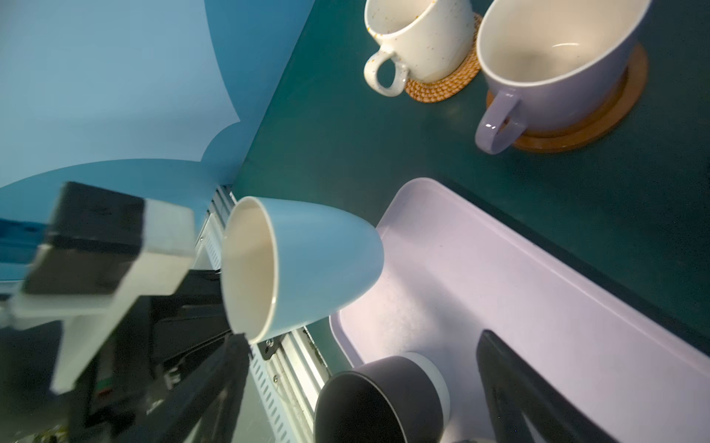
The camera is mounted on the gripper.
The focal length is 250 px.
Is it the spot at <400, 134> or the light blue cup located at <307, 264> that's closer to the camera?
the light blue cup located at <307, 264>
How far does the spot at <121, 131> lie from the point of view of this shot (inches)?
17.5in
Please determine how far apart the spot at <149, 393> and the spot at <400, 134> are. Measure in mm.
309mm
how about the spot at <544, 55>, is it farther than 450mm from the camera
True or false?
false
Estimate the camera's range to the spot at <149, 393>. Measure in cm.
12.5cm
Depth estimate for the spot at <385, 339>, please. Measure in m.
0.286m
